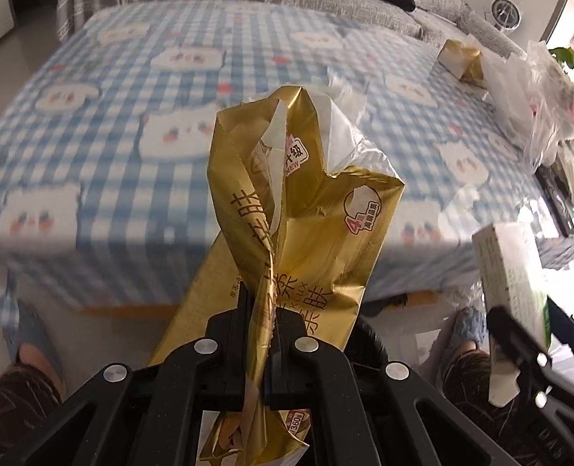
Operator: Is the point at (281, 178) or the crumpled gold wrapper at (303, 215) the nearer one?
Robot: The point at (281, 178), by the look of it.
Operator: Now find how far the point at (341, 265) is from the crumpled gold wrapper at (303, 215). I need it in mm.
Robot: My estimate is 30 millimetres.
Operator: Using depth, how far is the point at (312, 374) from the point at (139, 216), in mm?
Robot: The distance is about 178 millimetres.
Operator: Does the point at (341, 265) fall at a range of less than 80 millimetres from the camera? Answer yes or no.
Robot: no
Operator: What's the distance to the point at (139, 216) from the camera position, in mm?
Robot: Roughly 196 millimetres.
